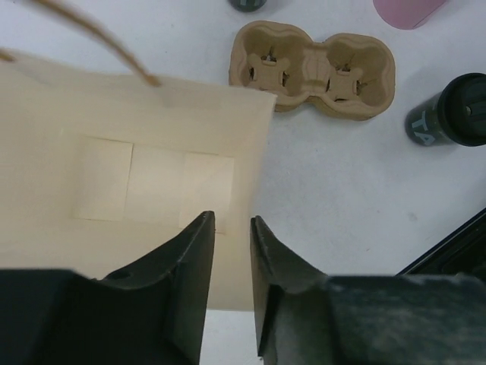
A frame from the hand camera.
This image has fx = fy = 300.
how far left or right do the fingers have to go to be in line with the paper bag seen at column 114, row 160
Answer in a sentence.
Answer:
The TCP must translate sideways to align with the paper bag seen at column 114, row 160, by 175 mm to the left.
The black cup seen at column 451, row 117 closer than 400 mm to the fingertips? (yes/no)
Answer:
Yes
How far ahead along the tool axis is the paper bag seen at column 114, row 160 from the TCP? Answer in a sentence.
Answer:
Depth-wise, along the approach, the paper bag seen at column 114, row 160 lies in front of the fingers by 205 mm.
